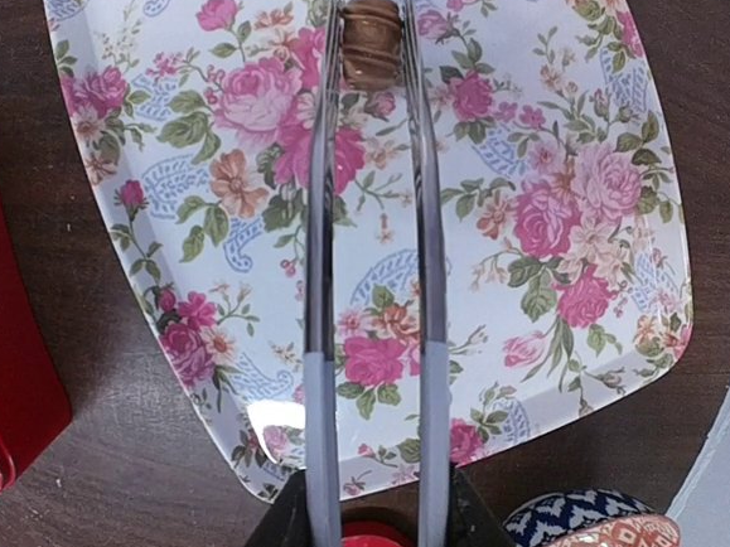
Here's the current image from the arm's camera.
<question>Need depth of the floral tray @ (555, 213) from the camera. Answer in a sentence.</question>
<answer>The depth at the floral tray @ (555, 213) is 15.3 cm.</answer>
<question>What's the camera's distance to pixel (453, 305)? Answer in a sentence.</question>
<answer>Pixel (453, 305) sits 16.1 cm from the camera.</answer>
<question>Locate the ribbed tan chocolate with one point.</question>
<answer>(372, 43)</answer>
